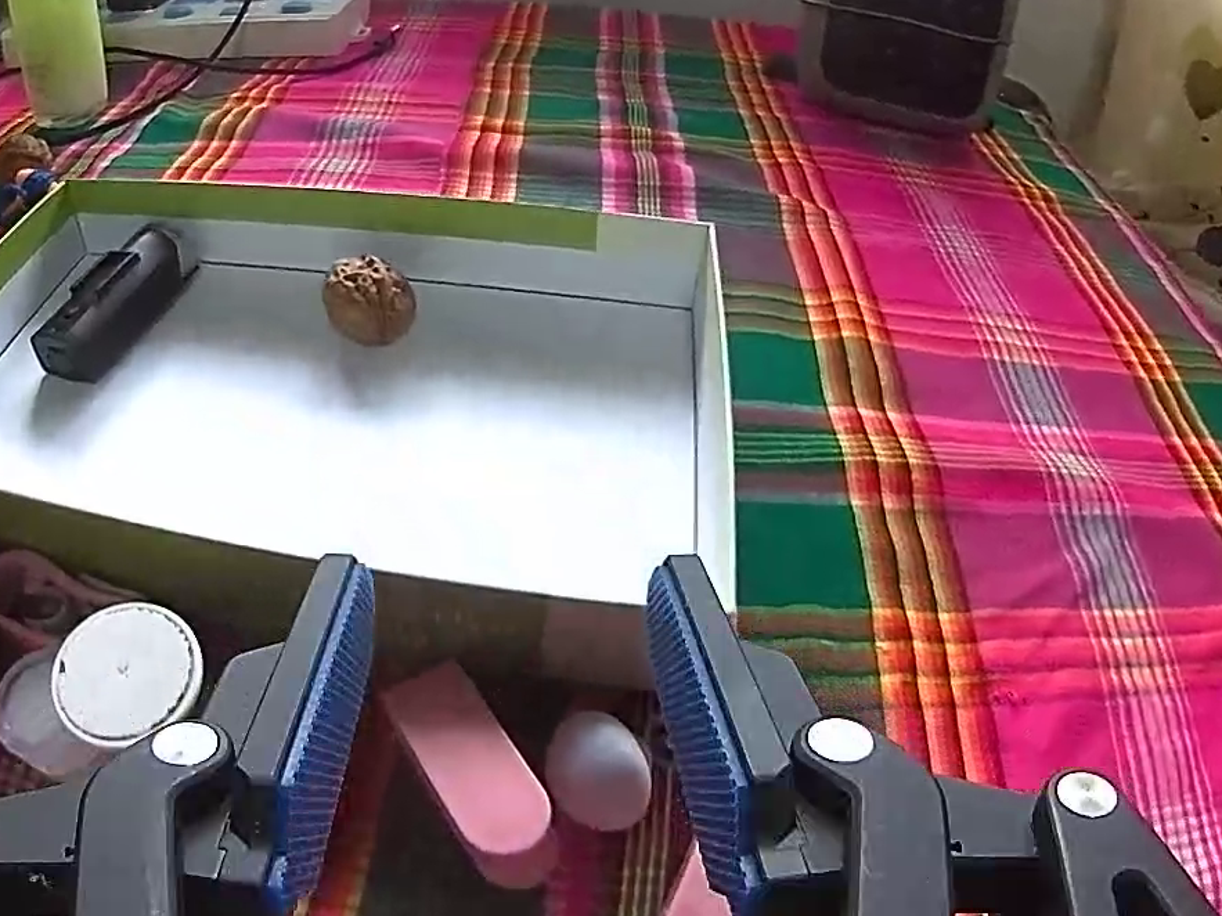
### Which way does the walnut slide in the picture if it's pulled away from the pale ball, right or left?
left

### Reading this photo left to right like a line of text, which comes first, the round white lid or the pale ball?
the round white lid

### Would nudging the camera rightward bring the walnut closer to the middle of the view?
no

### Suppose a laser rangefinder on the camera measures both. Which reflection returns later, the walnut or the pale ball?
the walnut

